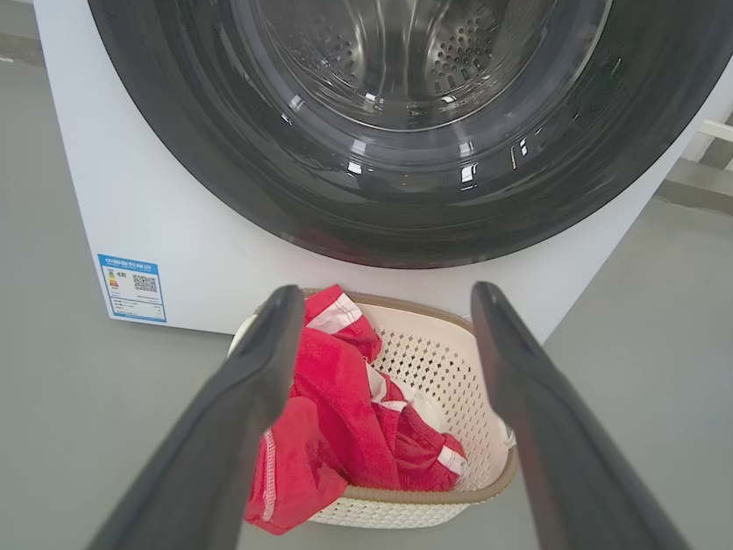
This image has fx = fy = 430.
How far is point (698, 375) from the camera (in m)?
0.802
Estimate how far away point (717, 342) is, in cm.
89.8
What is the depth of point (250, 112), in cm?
37.9
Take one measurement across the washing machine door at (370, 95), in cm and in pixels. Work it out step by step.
Actual span ≈ 48.4 cm
Endpoints: (130, 95), (708, 95)
Span in pixels = 708 − 130 = 578 px
